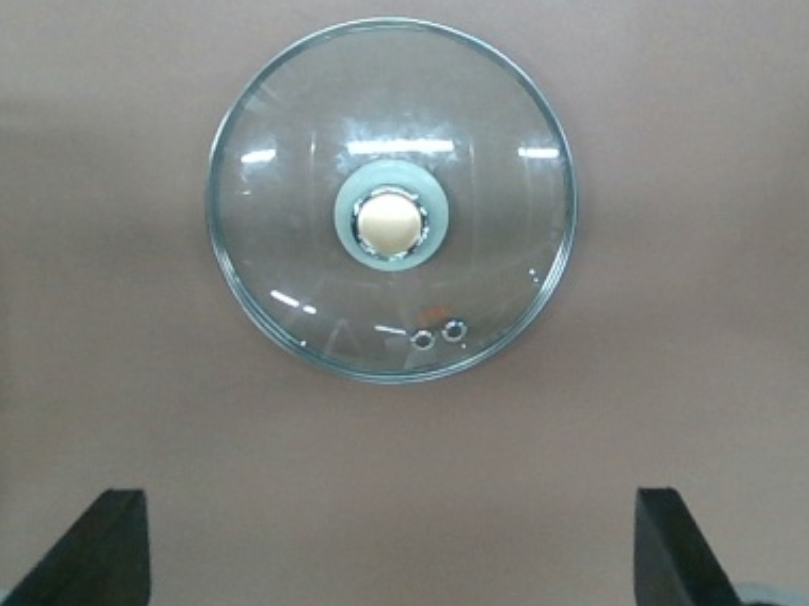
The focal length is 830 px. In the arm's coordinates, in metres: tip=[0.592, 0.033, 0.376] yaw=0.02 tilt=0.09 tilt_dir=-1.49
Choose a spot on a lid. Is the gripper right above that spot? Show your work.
Lid: pixel (393, 195)
Going straight down, the gripper lands at: (425, 198)
Gap right in the picture ≈ -0.018 m
Gap up in the picture ≈ 0.004 m
Picture right, in the arm's axes = (cos(yaw), sin(yaw)) = (cos(0.02), sin(0.02)) = (1.000, 0.020)
Picture up, in the arm's axes = (-sin(yaw), cos(yaw)) = (-0.020, 1.000)
Move = gap right * picture right + gap up * picture up = -0.018 * (1.000, 0.020) + 0.004 * (-0.020, 1.000) = (-0.018, 0.004) m
Goal = tip + move = (0.592, 0.033) + (-0.018, 0.004) = (0.574, 0.037) m
Length of the move = sqrt((-0.018)^2 + 0.004^2) = 0.018 m
Lined up (within 0.02 m)? 0.018 < 0.02, so yes
